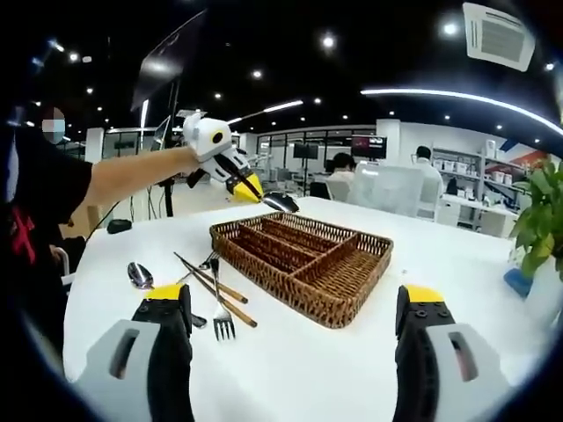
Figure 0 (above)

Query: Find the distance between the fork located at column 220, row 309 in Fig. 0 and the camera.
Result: 0.23m
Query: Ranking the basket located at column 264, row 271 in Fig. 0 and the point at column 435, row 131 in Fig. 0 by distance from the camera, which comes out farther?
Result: the point at column 435, row 131 in Fig. 0
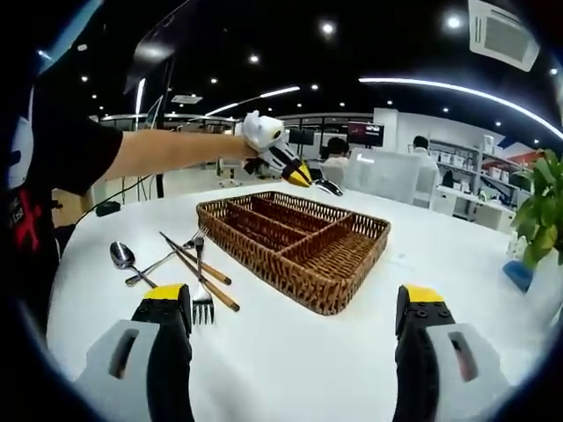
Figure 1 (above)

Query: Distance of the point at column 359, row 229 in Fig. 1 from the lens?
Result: 0.40m
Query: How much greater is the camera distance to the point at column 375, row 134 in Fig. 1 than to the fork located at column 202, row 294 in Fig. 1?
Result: 2.41m
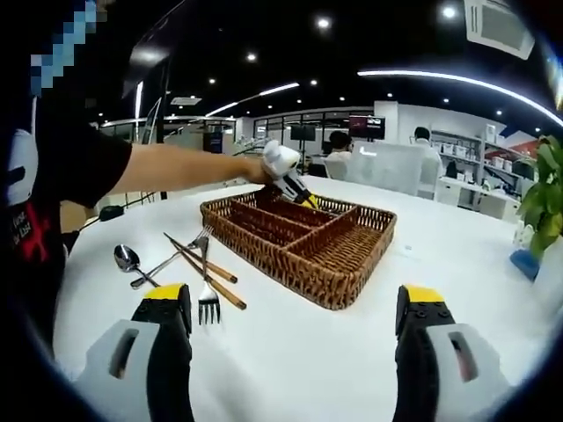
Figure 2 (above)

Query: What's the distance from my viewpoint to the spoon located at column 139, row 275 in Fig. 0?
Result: 0.22m
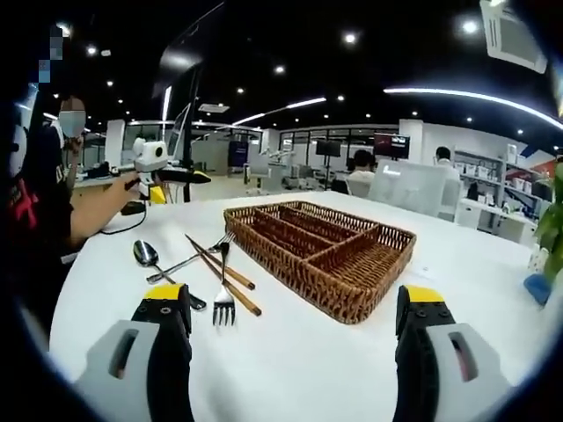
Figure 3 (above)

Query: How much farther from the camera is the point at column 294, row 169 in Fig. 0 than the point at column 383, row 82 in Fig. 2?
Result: 2.35m
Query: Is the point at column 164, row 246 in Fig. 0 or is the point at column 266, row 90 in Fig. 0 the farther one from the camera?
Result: the point at column 266, row 90 in Fig. 0
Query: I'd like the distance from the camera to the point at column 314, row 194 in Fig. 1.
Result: 0.80m
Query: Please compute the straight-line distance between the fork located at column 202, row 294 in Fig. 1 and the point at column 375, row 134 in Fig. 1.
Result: 3.07m
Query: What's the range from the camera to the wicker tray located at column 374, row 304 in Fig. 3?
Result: 0.19m
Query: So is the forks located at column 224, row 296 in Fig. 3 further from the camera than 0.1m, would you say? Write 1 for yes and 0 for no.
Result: 1
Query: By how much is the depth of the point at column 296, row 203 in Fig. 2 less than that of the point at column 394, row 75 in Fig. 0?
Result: 1.93m
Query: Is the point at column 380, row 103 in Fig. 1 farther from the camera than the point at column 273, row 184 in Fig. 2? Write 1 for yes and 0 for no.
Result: 1
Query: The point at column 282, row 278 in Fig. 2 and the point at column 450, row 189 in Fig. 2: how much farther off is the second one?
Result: 1.55m
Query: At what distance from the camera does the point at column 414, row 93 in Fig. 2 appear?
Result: 3.30m
